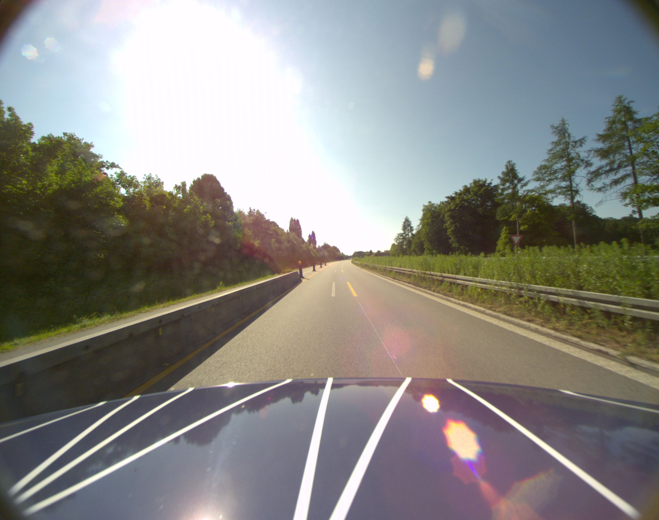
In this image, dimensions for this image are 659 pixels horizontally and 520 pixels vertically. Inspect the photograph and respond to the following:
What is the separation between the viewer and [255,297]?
7364mm

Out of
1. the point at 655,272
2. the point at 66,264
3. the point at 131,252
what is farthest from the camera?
the point at 131,252

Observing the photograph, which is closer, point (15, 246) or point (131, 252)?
point (15, 246)

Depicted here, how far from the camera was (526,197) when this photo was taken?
2614 cm

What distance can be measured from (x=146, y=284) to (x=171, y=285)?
154cm

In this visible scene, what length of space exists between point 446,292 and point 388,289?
3.63 meters

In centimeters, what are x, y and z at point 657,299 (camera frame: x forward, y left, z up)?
(338, -479, -54)

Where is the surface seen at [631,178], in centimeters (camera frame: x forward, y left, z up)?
(1684, -2187, 612)

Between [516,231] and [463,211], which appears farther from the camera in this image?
[463,211]

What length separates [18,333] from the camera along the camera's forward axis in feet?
23.0

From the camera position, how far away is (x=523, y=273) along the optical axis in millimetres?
6036

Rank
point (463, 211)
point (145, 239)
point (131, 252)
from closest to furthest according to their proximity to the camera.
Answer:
1. point (131, 252)
2. point (145, 239)
3. point (463, 211)

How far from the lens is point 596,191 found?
1763cm

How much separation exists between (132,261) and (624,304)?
61.9ft

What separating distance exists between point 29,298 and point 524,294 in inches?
615

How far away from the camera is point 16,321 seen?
7.38 metres

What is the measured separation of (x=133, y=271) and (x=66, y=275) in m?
3.11

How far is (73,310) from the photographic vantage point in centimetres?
872

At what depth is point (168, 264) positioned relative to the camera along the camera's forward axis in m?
16.1

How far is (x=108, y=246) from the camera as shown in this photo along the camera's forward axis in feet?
40.1

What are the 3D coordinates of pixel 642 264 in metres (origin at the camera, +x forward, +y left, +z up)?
(4.02, -5.41, -0.03)

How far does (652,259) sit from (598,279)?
0.70 metres

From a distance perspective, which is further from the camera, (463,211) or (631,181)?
(463,211)
